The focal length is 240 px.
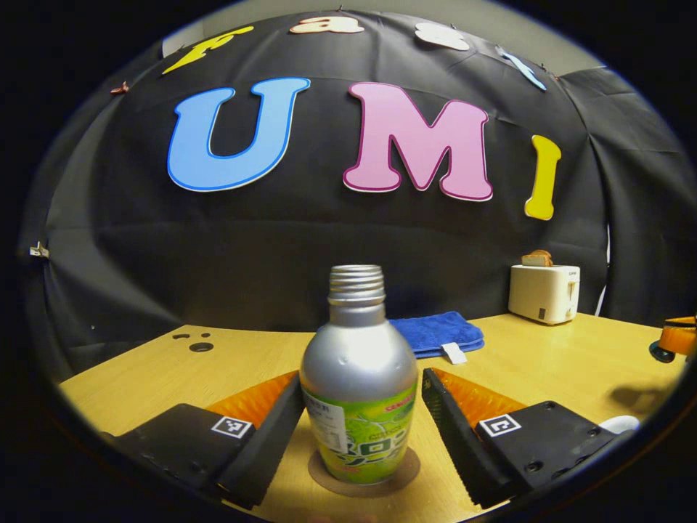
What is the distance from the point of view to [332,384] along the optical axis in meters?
0.10

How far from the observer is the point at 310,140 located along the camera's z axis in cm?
43.2

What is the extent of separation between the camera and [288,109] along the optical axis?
40.9 cm

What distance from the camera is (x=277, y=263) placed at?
0.47 meters

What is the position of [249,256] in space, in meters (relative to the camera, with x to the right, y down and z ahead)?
(-0.210, -0.014, 0.461)

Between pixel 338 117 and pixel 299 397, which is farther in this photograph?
pixel 338 117

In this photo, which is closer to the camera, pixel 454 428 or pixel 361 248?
pixel 454 428

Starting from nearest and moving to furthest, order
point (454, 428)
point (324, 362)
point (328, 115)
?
point (454, 428), point (324, 362), point (328, 115)

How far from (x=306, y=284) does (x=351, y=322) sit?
37.6cm

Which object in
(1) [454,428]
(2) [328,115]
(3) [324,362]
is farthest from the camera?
(2) [328,115]

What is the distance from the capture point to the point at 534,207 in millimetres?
501

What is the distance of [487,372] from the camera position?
0.871 feet

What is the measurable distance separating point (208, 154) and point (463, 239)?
64.4cm

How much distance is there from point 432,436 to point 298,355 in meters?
0.27

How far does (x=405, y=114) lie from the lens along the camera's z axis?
0.43 metres

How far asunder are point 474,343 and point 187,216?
2.227ft

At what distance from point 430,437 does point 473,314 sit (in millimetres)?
477

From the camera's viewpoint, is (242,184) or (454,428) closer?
(454,428)

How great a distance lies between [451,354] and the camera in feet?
1.09

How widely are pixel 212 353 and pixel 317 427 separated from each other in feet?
1.11

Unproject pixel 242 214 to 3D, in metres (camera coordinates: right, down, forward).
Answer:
(-0.224, -0.112, 0.446)

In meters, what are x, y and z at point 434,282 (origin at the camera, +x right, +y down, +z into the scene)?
(0.200, 0.057, 0.513)

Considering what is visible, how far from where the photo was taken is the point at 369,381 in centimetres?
9.3
